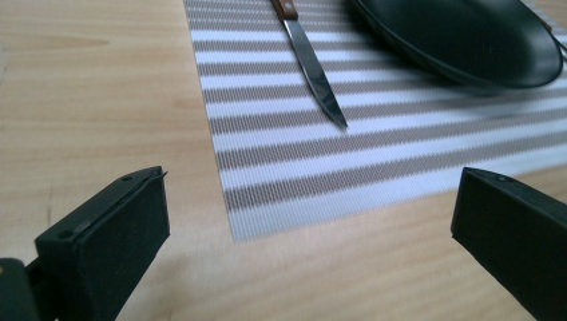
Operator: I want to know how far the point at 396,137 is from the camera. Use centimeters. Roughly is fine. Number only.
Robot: 19
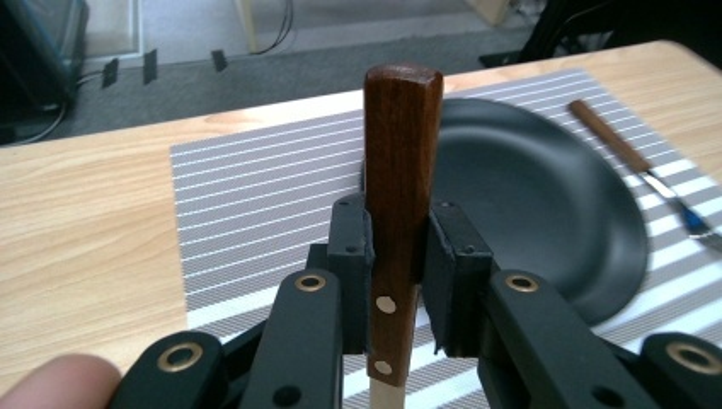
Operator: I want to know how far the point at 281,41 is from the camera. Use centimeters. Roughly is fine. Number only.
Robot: 160
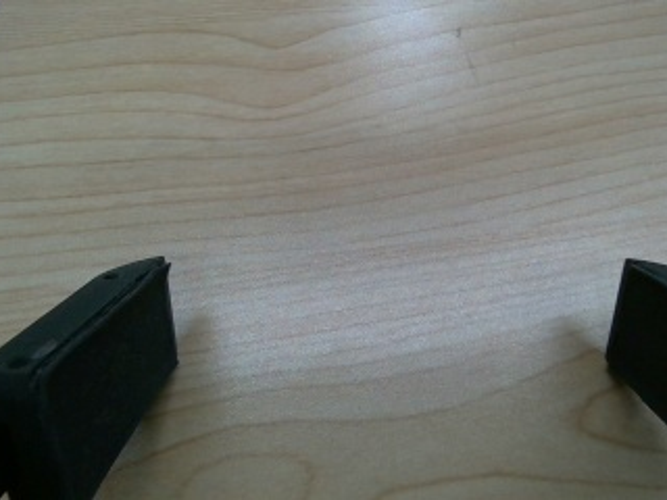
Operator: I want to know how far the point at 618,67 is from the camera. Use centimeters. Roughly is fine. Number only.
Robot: 13
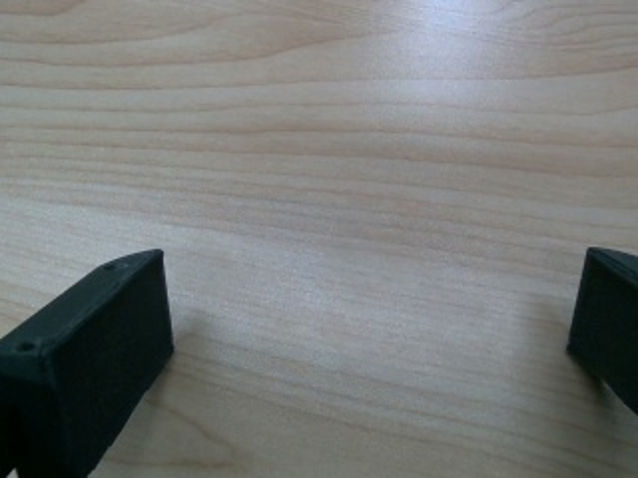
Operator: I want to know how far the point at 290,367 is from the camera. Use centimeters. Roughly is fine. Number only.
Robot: 9
